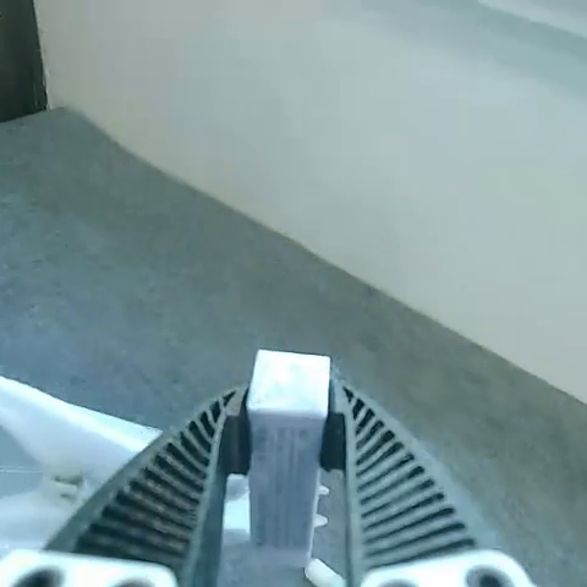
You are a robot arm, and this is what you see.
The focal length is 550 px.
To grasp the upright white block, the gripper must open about 0.016 metres.
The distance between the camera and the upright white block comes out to 0.123 metres.
